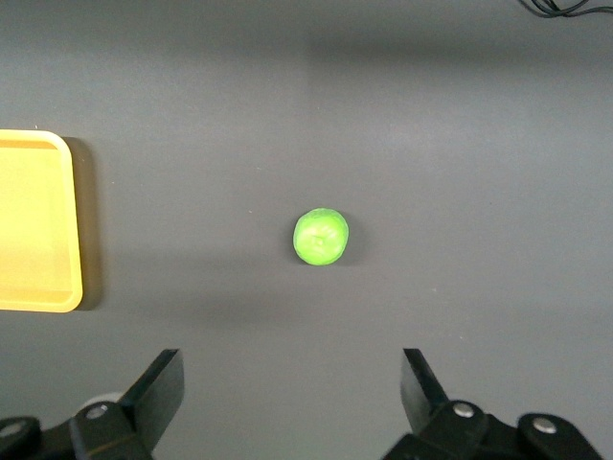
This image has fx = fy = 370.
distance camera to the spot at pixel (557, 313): 53.5 cm
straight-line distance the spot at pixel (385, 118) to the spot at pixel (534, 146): 20.5 cm
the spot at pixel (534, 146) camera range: 49.7 cm
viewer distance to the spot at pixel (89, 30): 50.2 cm
